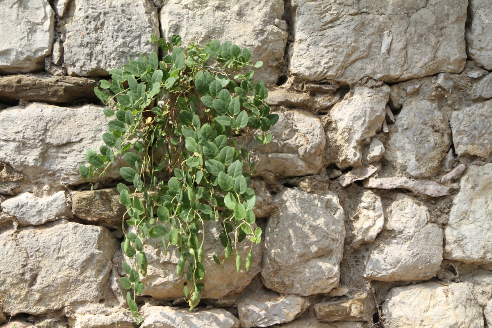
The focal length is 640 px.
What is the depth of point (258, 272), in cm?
129.2
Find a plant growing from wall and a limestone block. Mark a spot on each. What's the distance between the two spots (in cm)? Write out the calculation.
Plant growing from wall: pixel (183, 153), depth: about 121.7 cm
Limestone block: pixel (214, 274), depth: about 126.3 cm
Offset across the image: about 24.3 cm
Depth offset = 126.3 - 121.7 = 4.6 cm
Distance = sqrt(offset across the image^2 + depth offset^2) = sqrt(24.3^2 + 4.6^2) = 24.7 cm
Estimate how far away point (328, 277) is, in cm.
127.5
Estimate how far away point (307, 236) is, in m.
1.27
